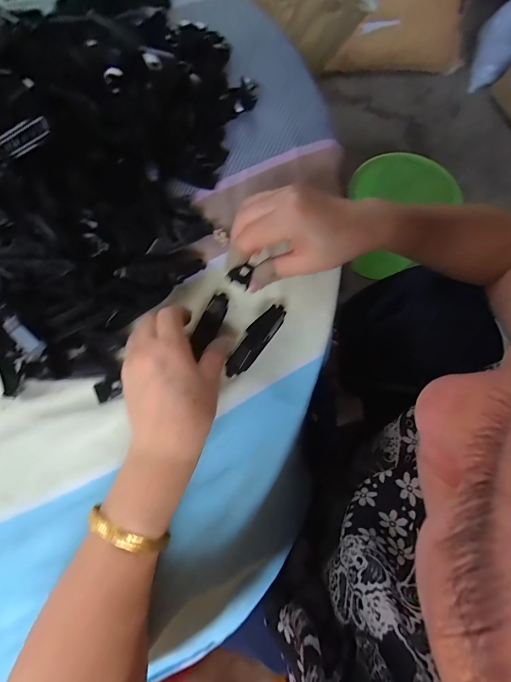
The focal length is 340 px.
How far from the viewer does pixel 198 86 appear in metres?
0.392

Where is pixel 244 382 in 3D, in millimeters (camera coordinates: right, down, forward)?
(-10, 36, 303)

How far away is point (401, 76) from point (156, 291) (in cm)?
176.9

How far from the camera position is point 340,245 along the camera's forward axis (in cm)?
27.0

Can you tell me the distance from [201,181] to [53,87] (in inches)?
6.05

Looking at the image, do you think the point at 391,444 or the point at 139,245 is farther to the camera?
the point at 391,444

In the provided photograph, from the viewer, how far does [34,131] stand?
27.4 centimetres

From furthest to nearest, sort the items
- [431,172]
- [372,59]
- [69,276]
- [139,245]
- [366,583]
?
[372,59] > [431,172] > [139,245] > [69,276] > [366,583]

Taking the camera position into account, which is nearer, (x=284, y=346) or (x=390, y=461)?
(x=284, y=346)

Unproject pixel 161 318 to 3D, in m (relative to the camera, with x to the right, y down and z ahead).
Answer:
(-0.072, -0.017, 0.261)

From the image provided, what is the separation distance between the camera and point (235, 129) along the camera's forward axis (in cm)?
40.6

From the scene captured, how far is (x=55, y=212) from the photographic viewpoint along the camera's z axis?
0.304m

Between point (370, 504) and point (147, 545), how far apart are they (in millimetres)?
196

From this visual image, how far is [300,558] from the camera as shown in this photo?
376 mm

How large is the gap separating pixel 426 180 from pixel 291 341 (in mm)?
1087

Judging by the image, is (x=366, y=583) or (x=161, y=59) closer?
(x=366, y=583)

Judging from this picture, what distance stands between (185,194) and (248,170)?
0.076 m

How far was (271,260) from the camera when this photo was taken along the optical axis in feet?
0.954

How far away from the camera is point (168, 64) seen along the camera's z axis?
0.378 meters

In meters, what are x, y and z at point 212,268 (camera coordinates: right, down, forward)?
(-0.043, -0.072, 0.338)

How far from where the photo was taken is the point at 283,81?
0.447m

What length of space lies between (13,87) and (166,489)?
0.360 metres

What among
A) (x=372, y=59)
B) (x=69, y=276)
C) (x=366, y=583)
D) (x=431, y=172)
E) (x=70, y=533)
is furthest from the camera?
(x=372, y=59)
